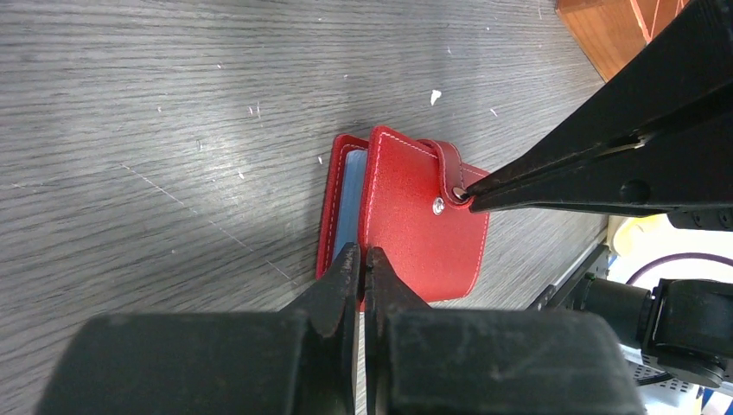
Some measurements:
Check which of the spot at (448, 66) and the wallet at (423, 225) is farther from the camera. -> spot at (448, 66)
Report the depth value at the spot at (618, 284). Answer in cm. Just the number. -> 39.3
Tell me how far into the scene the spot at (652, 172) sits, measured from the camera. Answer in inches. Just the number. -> 4.2
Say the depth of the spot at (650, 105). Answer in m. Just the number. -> 0.103
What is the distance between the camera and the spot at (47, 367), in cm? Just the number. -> 9.9
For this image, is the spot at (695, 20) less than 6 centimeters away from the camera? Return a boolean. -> false
